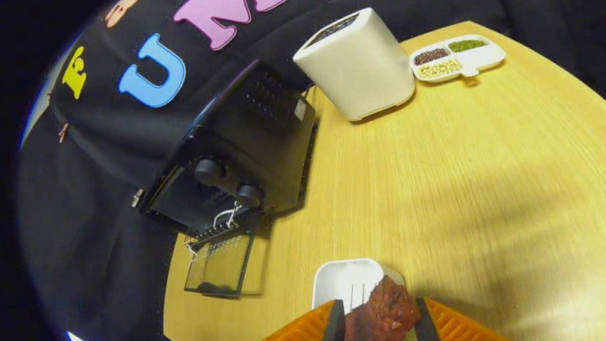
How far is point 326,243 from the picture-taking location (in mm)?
279

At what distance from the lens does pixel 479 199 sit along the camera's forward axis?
0.576ft

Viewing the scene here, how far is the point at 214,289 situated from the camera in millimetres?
359

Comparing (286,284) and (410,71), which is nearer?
(286,284)

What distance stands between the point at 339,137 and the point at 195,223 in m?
0.381

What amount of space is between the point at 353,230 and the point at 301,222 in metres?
0.096

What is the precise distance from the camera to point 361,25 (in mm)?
263

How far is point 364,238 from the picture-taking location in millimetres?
243

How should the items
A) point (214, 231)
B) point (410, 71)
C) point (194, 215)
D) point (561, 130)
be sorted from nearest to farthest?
point (561, 130)
point (410, 71)
point (214, 231)
point (194, 215)

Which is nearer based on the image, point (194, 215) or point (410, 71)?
point (410, 71)

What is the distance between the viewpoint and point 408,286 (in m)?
0.175

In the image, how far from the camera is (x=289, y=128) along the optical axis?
1.290 ft

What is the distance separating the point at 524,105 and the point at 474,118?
0.068m

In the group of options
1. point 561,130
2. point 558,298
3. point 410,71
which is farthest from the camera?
point 410,71

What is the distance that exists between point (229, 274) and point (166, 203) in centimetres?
22.8

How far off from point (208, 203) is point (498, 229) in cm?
55.4

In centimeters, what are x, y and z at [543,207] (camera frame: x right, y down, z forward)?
(18.7, 2.7, 12.5)

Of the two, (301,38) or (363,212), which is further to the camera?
(301,38)

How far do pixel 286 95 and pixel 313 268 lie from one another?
0.323 meters

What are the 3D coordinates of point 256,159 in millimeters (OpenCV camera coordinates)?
(-59, -16, 311)

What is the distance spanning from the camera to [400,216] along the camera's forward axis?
228 millimetres

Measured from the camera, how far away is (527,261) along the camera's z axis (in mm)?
113

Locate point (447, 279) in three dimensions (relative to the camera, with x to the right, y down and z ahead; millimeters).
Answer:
(112, 100, 154)
